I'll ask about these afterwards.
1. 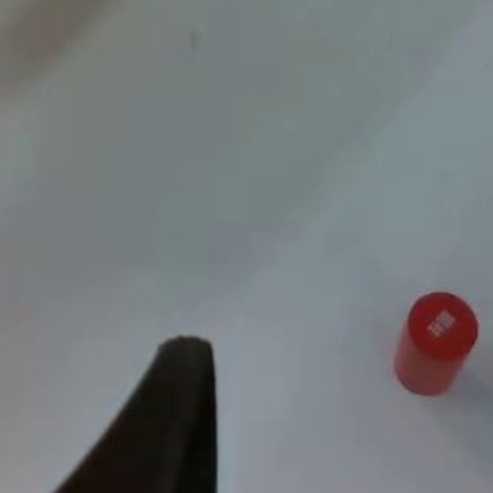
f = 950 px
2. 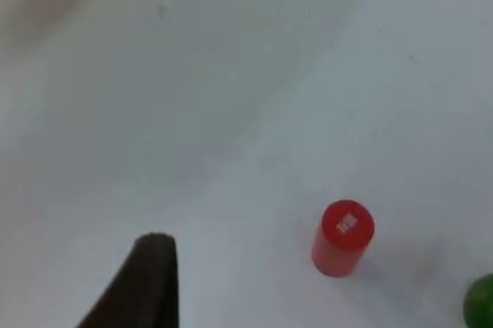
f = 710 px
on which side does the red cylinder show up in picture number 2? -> Right.
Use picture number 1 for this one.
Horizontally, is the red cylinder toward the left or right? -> Right.
